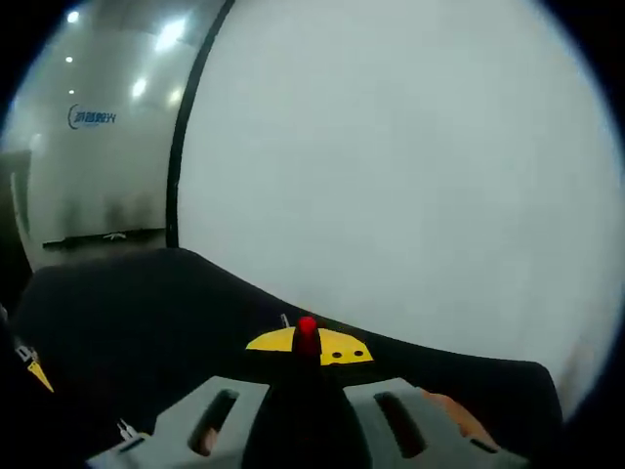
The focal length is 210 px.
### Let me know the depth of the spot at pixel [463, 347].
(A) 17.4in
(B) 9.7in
(B)

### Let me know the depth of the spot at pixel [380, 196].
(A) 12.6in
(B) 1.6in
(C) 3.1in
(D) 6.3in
(A)

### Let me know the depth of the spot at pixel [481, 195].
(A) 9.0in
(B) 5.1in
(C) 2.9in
(A)

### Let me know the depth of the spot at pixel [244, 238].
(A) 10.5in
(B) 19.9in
(B)

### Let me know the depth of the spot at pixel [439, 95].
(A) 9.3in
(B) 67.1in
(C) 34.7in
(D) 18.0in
(A)

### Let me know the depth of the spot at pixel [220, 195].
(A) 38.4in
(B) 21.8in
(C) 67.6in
(B)

